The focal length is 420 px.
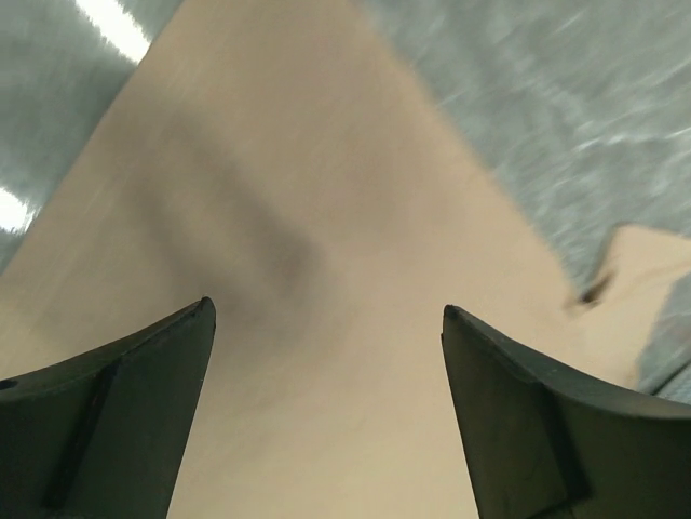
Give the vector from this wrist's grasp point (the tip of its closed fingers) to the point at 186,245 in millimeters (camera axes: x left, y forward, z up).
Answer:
(75, 67, 26)

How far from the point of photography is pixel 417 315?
0.314m

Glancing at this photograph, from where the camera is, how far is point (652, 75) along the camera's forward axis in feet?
1.131

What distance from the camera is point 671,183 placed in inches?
16.47

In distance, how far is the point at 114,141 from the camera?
0.185 m

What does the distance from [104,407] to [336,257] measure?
0.187 m

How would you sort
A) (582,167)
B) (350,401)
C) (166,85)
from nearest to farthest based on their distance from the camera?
(166,85)
(350,401)
(582,167)

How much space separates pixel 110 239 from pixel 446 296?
22.8cm

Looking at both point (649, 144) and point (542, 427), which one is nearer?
point (542, 427)

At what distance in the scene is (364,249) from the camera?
0.270 meters

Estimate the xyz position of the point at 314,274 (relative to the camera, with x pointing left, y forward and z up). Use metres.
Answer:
(0.018, 0.259, -0.007)

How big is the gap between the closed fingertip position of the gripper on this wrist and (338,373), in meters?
0.160

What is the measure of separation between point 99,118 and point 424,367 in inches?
10.80

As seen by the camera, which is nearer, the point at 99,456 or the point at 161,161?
the point at 99,456

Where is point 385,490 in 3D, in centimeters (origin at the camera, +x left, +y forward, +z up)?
(-3.7, 37.4, -20.3)

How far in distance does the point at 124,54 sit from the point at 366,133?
0.125 meters

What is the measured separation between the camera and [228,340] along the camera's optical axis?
0.247 metres

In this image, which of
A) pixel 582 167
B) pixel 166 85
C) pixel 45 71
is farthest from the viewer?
pixel 582 167

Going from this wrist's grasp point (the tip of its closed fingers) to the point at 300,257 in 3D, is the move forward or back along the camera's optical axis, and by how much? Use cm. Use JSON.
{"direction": "forward", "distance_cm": 10.1}

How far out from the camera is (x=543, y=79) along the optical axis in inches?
11.41

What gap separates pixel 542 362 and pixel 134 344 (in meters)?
0.095

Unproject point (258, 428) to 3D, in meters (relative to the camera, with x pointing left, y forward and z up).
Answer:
(0.057, 0.281, -0.111)

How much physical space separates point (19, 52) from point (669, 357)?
29.22 inches

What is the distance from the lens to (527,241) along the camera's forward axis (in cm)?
34.4

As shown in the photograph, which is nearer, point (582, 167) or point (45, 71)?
point (45, 71)

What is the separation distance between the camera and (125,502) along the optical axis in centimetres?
9.1

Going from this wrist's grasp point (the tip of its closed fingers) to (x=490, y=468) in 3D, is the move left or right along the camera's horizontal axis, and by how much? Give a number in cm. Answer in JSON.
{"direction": "right", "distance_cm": 4.1}
